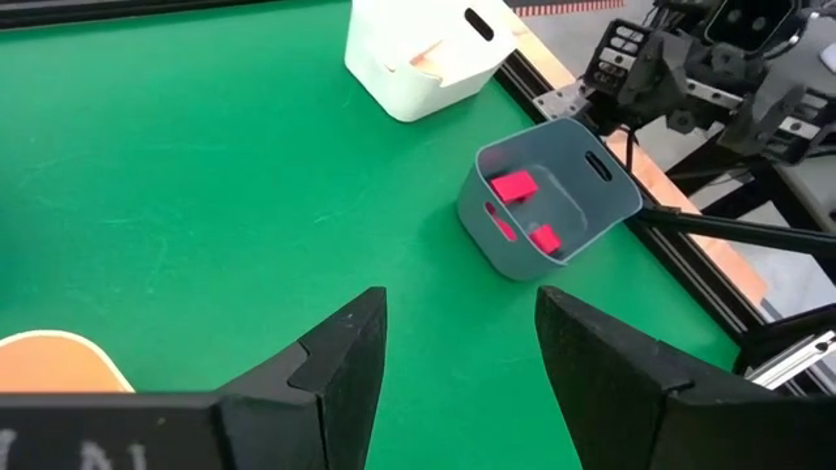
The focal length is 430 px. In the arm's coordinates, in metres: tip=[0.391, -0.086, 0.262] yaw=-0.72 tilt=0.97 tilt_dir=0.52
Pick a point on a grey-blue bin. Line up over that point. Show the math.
Grey-blue bin: pixel (524, 261)
Going straight down, the gripper lands at: (289, 432)
Gap right in the image ≈ 0.199 m
Gap up in the image ≈ 0.163 m
Image right, in the arm's axes = (cos(yaw), sin(yaw)) = (cos(-0.72), sin(-0.72)) = (0.752, -0.659)
Image up, in the arm's axes = (-sin(yaw), cos(yaw)) = (0.659, 0.752)
Move = gap right × image right + gap up × image up = 0.199 × (0.752, -0.659) + 0.163 × (0.659, 0.752) = (0.257, -0.009) m
Goal = tip + move = (0.391, -0.086) + (0.257, -0.009) = (0.648, -0.095) m
Distance to move = √(0.257² + (-0.009)²) = 0.257 m
Lined up to begin with (within 0.02 m)? 0.257 ≥ 0.02, so no
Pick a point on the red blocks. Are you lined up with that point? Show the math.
Red blocks: pixel (514, 187)
Going straight down, the gripper lands at: (289, 432)
Gap right in the image ≈ 0.207 m
Gap up in the image ≈ 0.267 m
Image right, in the arm's axes = (cos(yaw), sin(yaw)) = (cos(-0.72), sin(-0.72)) = (0.752, -0.659)
Image up, in the arm's axes = (-sin(yaw), cos(yaw)) = (0.659, 0.752)
Move = gap right × image right + gap up × image up = 0.207 × (0.752, -0.659) + 0.267 × (0.659, 0.752) = (0.332, 0.064) m
Goal = tip + move = (0.391, -0.086) + (0.332, 0.064) = (0.723, -0.022) m
Distance to move = √(0.332² + 0.064²) = 0.338 m
Lined up (within 0.02 m)? 0.338 ≥ 0.02, so no
